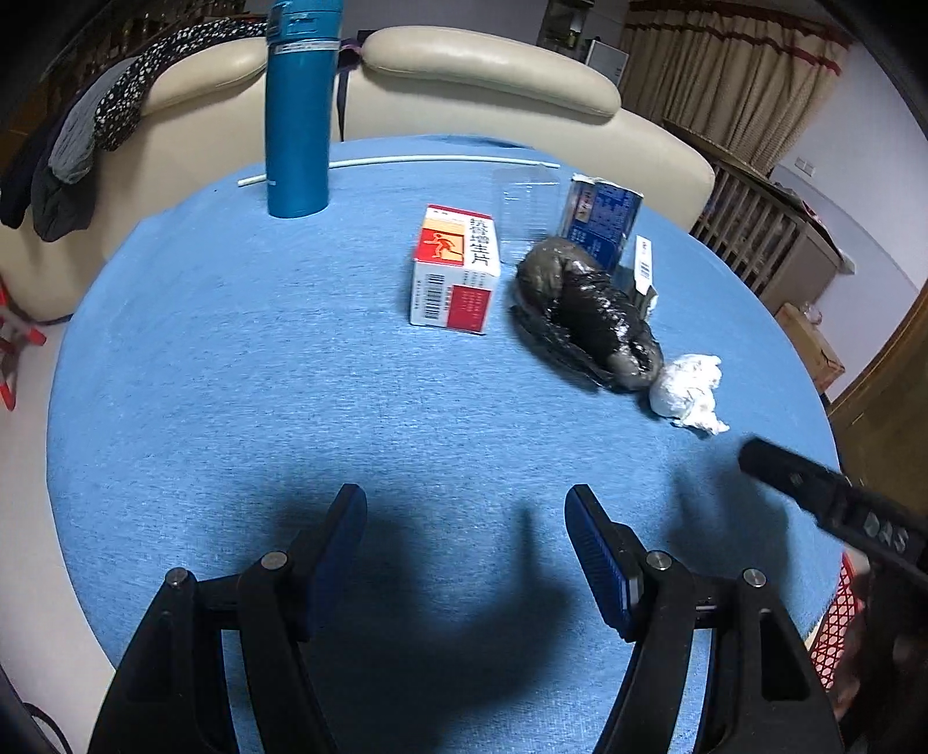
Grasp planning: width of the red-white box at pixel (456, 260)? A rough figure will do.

about 5 cm

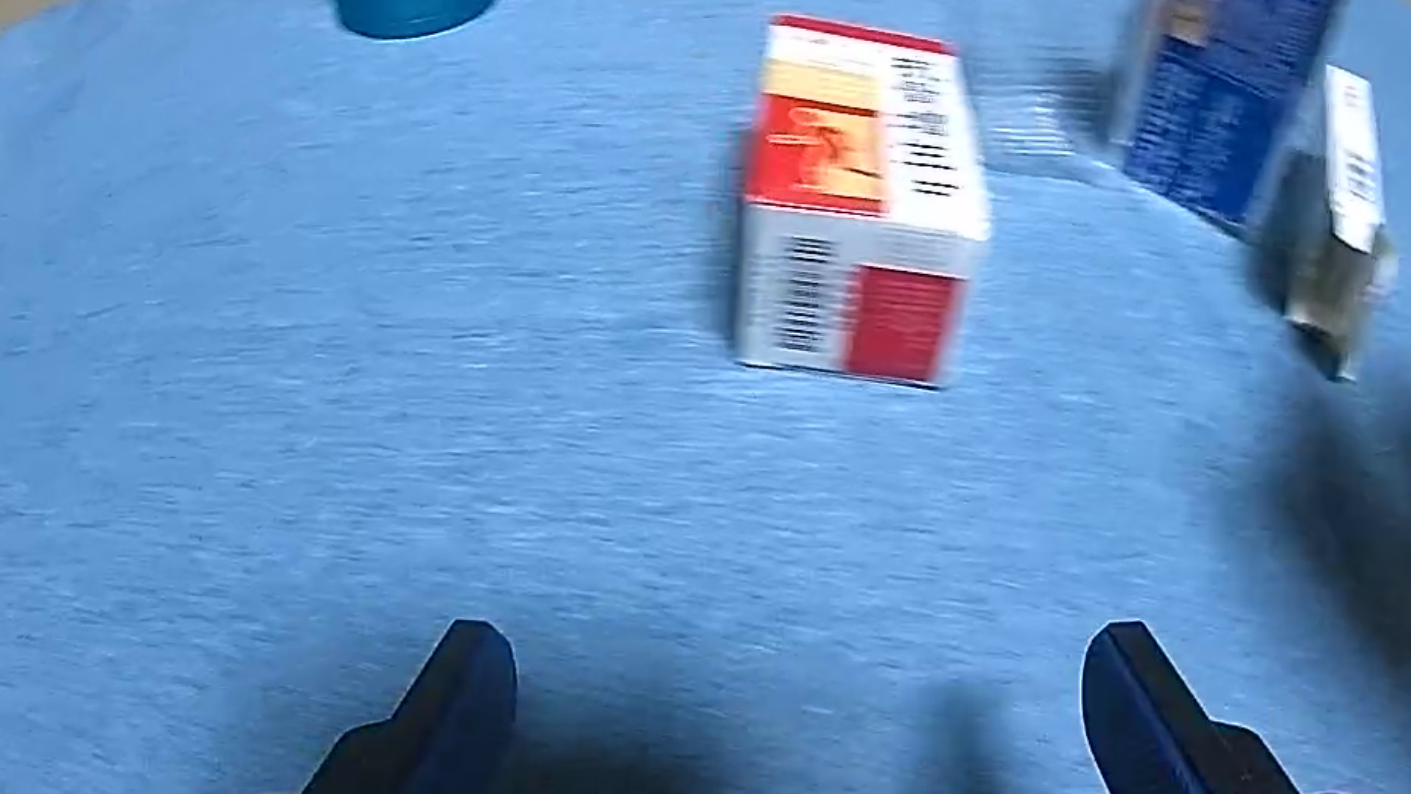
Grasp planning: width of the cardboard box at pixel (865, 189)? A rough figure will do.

about 5 cm

